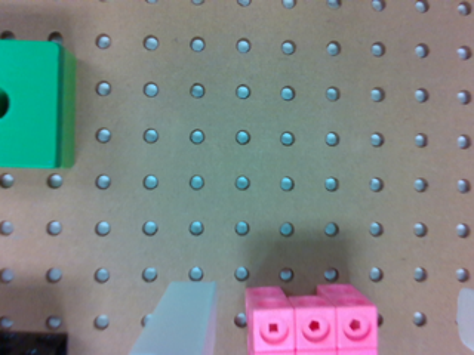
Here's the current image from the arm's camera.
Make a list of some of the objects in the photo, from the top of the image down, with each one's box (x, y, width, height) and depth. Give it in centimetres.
green plastic block: [0, 40, 76, 129], 21.6 cm
pink plastic block: [317, 284, 61, 71], 21.6 cm
pink plastic block: [246, 287, 40, 13], 24.3 cm
pink plastic block: [289, 296, 47, 59], 21.4 cm
pink plastic block: [246, 297, 49, 58], 21.3 cm

